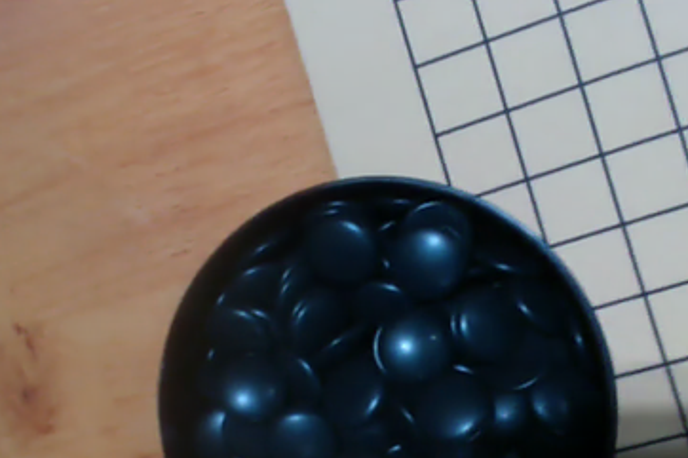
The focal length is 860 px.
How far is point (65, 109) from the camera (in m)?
0.302
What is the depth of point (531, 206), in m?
0.273
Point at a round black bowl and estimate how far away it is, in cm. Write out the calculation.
Pixel: (388, 384)
Endpoints: (159, 415), (600, 330)
Size in the image = √((600 - 159)² + (415 - 330)²) = 449 px
Physical size ≈ 12.6 cm
Distance = focal length × physical size / size in the image = 860 × 12.6 / 449 = 24.1 cm
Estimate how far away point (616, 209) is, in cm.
26.8
